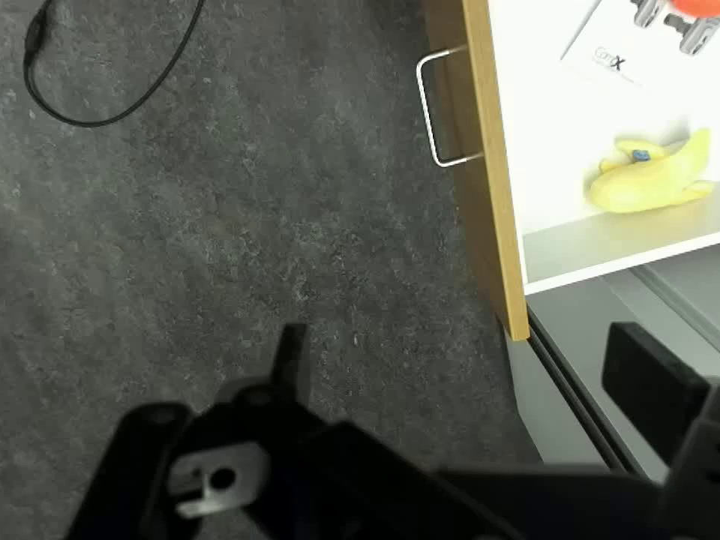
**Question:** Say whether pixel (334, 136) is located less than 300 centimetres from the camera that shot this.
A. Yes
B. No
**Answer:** A

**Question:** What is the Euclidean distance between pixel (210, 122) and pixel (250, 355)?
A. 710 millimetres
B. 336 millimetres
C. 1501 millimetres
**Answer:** A

